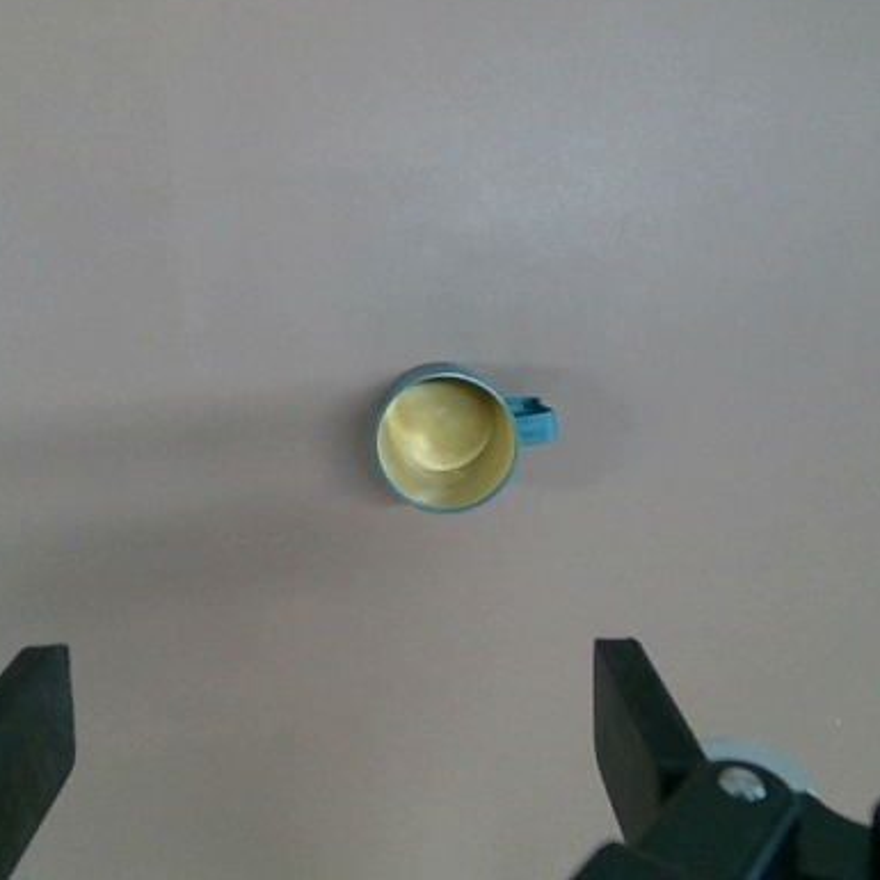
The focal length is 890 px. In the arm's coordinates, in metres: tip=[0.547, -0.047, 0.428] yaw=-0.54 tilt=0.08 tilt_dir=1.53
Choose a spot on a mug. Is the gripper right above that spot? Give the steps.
Mug: pixel (449, 433)
Where the gripper would land: (393, 399)
Offset right in the picture ≈ 0.036 m
Offset up in the picture ≈ -0.026 m
Picture right, in the arm's axes = (cos(yaw), sin(yaw)) = (cos(-0.54), sin(-0.54)) = (0.858, -0.514)
Picture up, in the arm's axes = (-sin(yaw), cos(yaw)) = (0.514, 0.858)
Move = offset right * picture right + offset up * picture up = 0.036 * (0.858, -0.514) + (-0.026) * (0.514, 0.858) = (0.018, -0.041) m
Target = tip + move = (0.547, -0.047) + (0.018, -0.041) = (0.565, -0.088) m
Distance to move = sqrt(0.018^2 + (-0.041)^2) = 0.045 m
Lined up (within 0.02 m)? 0.045 >= 0.02, so no
